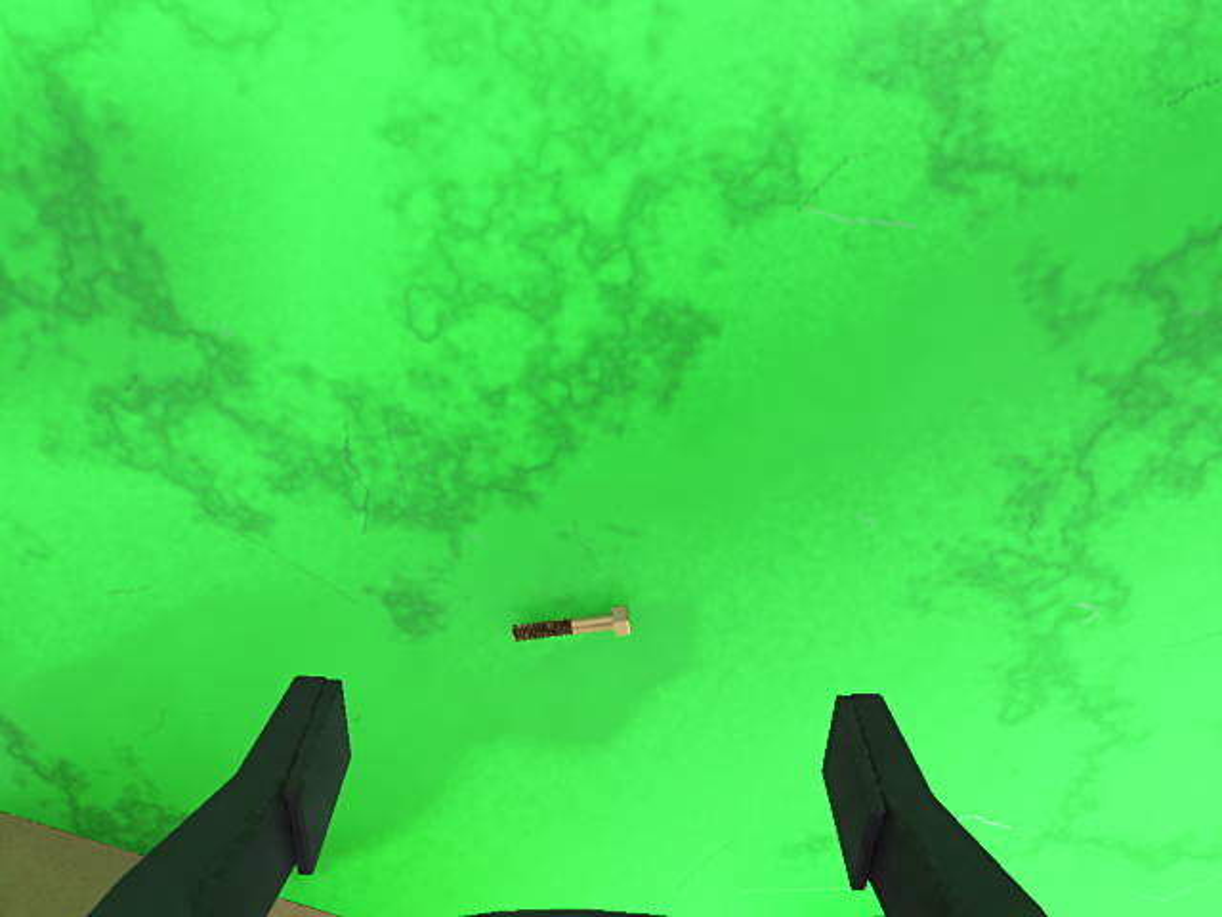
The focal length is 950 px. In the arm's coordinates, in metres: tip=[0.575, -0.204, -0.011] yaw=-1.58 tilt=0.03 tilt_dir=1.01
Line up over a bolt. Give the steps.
Bolt: at (575, 625)
Where the gripper would land: (598, 573)
Error right in the picture: about -0.004 m
Error up in the picture: about -0.008 m
Picture right, in the arm's axes = (cos(yaw), sin(yaw)) = (cos(-1.58), sin(-1.58)) = (-0.009, -1.000)
Picture up, in the arm's axes = (-sin(yaw), cos(yaw)) = (1.000, -0.009)
Move = error right * picture right + error up * picture up = -0.004 * (-0.009, -1.000) + (-0.008) * (1.000, -0.009) = (-0.008, 0.004) m
Goal = tip + move = (0.575, -0.204) + (-0.008, 0.004) = (0.567, -0.200) m
Distance to move = sqrt((-0.008)^2 + 0.004^2) = 0.009 m
Already lined up (within 0.02 m)? 0.009 < 0.02, so yes
